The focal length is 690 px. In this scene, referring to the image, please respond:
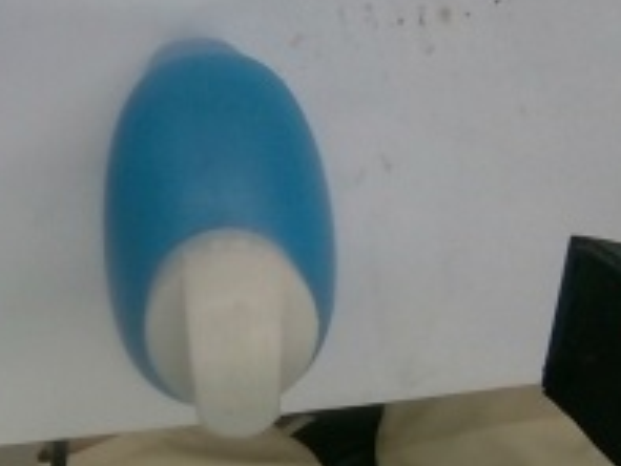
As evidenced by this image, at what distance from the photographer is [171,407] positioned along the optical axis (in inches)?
13.19

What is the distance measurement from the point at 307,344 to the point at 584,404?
1.86 inches

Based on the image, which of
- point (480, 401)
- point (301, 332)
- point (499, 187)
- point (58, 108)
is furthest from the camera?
point (480, 401)

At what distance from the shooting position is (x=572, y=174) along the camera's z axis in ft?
1.11

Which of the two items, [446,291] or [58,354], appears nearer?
[58,354]

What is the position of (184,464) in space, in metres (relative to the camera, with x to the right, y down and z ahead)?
(-0.092, 0.169, 0.495)

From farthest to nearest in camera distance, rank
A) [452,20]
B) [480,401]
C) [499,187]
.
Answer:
1. [480,401]
2. [499,187]
3. [452,20]

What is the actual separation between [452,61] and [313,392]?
0.550ft

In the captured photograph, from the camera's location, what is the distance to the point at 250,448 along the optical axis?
0.53 metres

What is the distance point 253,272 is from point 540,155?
23.8cm

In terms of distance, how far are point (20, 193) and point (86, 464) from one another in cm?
27.0

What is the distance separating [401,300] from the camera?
34.1cm

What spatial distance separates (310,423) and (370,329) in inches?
11.43

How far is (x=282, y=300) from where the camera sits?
0.411ft

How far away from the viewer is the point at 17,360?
31.0 centimetres

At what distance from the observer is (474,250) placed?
1.118ft

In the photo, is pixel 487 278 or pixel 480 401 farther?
pixel 480 401

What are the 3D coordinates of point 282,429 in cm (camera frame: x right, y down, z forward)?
(-2.5, 16.1, 57.0)

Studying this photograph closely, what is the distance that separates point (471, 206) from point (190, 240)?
8.78 inches

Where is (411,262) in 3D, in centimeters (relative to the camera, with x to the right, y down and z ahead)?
(4.5, 1.4, 33.6)

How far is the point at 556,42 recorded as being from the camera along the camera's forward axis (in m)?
0.32

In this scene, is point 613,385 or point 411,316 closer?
point 613,385

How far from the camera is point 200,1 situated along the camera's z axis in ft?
0.92
